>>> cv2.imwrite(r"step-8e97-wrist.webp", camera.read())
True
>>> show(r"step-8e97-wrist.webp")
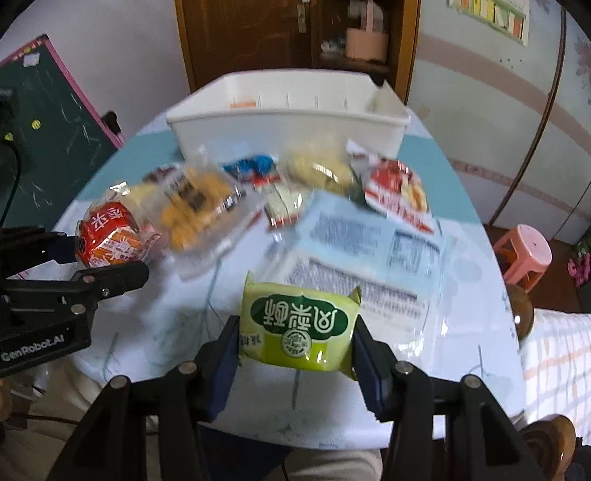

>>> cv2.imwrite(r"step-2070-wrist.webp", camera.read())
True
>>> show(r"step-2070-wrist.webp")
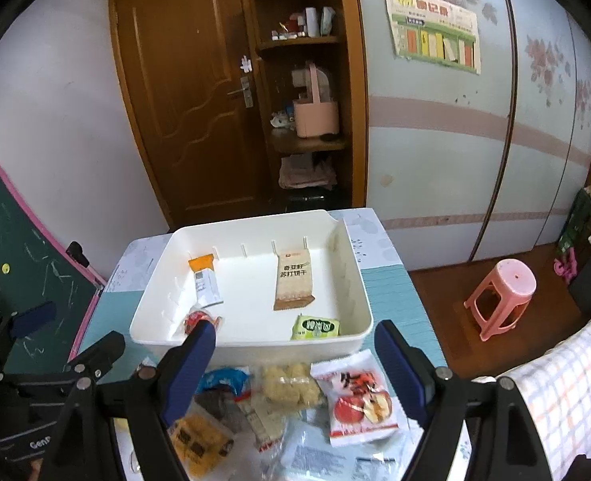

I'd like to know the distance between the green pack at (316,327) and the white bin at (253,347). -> Close to 106 millimetres.
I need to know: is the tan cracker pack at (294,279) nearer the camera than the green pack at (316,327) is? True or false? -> false
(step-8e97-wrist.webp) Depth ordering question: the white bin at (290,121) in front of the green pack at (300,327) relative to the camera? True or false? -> false
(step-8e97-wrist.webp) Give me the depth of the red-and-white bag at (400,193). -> The depth is 211 millimetres.
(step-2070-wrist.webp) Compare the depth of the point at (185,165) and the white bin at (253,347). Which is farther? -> That would be the point at (185,165).
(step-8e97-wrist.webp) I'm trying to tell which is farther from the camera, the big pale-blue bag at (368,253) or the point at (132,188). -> The point at (132,188) sits farther back.
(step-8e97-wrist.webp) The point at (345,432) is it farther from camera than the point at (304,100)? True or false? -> false
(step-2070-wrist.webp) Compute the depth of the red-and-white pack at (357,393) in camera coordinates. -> Estimated at 215 millimetres.
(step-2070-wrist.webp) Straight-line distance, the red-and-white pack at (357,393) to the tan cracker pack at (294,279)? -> Approximately 218 millimetres.
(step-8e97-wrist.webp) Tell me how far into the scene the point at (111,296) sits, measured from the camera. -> It's 106 millimetres away.
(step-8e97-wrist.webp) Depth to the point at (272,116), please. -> 251 millimetres, roughly.
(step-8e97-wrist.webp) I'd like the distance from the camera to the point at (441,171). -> 315 millimetres.
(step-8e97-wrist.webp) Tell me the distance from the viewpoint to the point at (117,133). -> It's roughly 616 millimetres from the lens.
